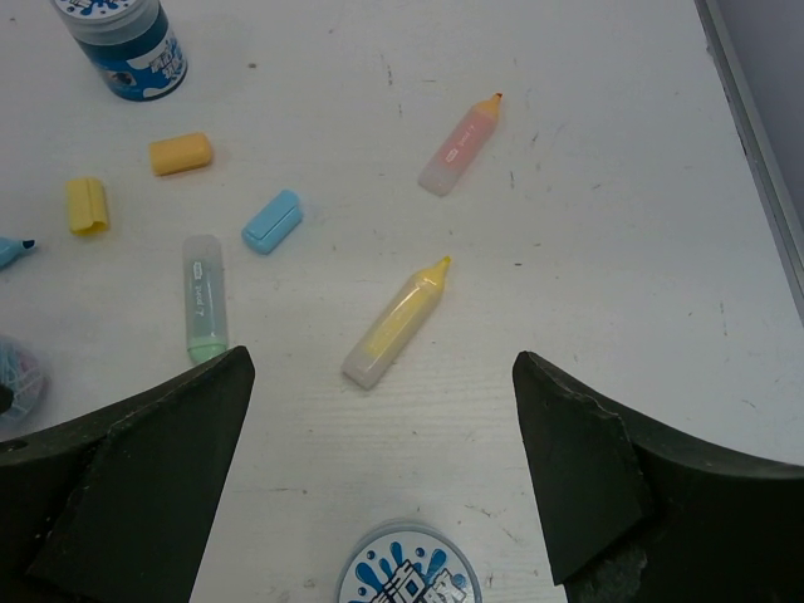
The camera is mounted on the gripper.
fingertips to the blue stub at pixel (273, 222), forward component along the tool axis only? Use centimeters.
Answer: 17.1 cm forward.
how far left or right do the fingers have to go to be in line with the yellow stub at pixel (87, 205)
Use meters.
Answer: 0.208 m to the left, approximately.
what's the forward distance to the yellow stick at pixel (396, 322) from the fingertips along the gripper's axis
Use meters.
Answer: Approximately 0.109 m.
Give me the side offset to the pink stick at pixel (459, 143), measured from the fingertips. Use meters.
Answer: Roughly 0.047 m to the right.
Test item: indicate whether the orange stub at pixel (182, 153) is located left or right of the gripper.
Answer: Should be left.
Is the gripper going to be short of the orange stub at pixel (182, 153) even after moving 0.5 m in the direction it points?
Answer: nope
